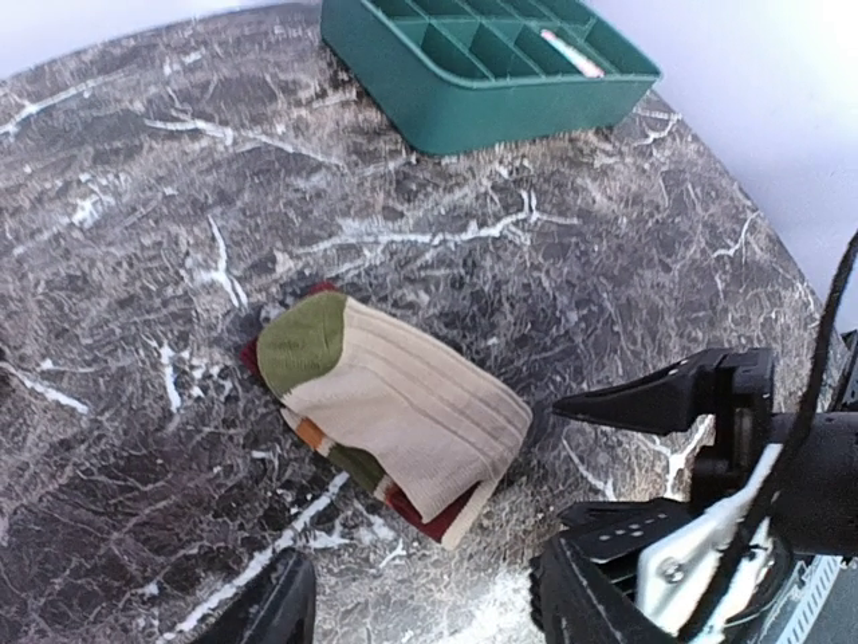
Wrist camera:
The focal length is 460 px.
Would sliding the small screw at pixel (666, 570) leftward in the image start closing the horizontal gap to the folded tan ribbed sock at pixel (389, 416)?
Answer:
Yes.
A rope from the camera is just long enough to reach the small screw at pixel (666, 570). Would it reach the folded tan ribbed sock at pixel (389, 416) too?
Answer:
No.
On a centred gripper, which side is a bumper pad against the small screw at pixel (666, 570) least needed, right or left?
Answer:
Left.
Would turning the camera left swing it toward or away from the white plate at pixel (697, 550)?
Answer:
Away from.
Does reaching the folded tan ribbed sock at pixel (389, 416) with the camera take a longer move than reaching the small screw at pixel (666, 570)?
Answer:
Yes.
